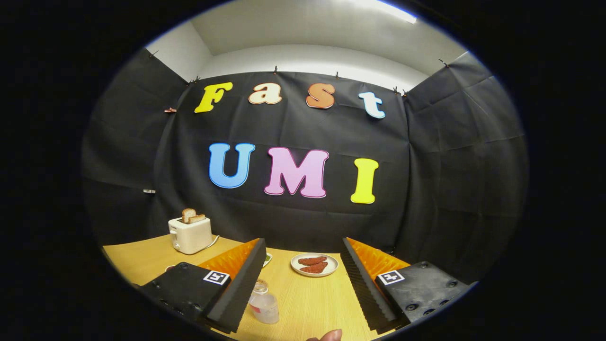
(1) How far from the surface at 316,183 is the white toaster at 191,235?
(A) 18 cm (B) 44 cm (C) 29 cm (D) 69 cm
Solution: D
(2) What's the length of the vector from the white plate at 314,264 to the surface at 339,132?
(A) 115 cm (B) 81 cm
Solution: B
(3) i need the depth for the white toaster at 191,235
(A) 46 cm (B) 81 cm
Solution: A
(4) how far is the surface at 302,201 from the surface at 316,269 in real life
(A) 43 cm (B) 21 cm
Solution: A
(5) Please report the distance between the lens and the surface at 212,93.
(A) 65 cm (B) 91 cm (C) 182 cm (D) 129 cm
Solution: B
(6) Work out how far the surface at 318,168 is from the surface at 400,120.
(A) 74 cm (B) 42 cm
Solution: A
